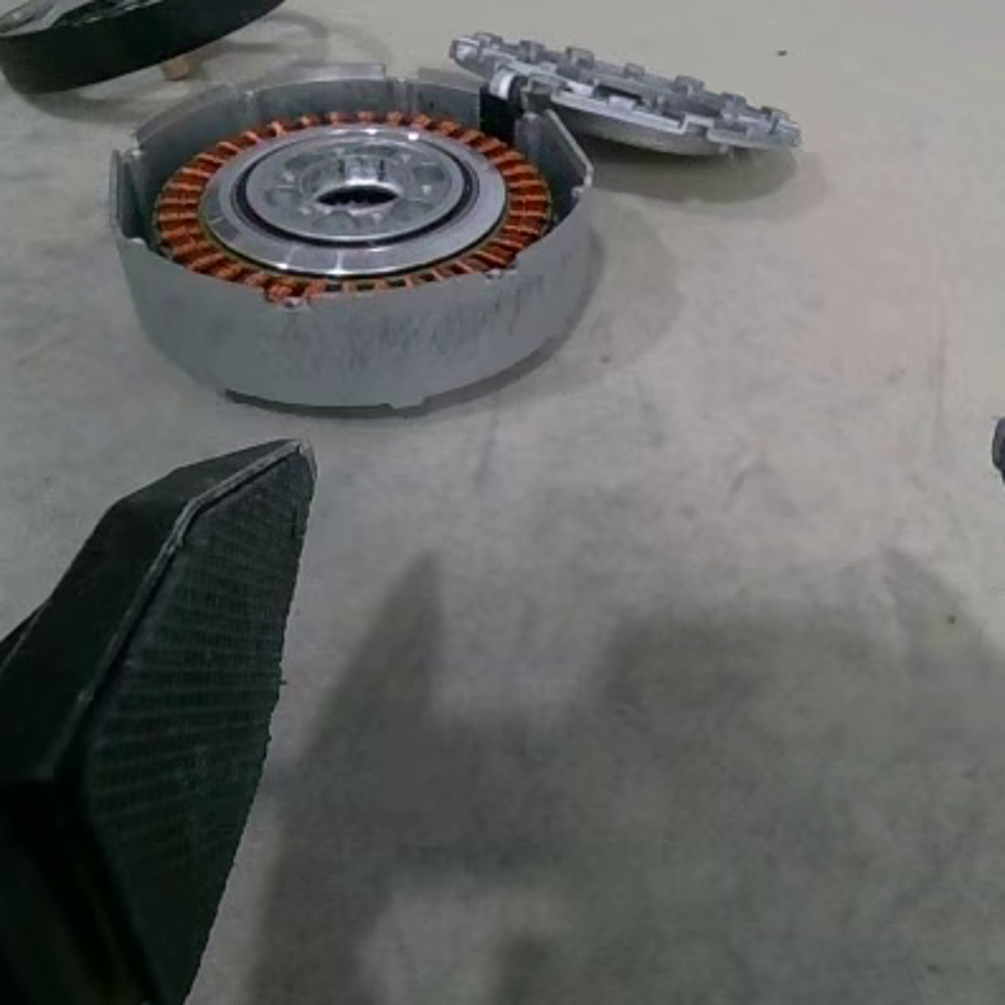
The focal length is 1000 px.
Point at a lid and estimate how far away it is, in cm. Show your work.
Location: (612, 102)
Edge pixels: (452, 57), (793, 146)
Size in the image = √((793 - 452)² + (146 - 57)²) = 352 px
True size ≈ 8.3 cm
Distance from the camera = focal length × true size / size in the image = 1000 × 8.3 / 352 = 23.6 cm
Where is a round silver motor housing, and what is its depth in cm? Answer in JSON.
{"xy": [420, 343], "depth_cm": 16.7}
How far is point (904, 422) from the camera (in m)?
0.180
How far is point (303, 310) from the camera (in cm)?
15.9
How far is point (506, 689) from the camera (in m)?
0.135
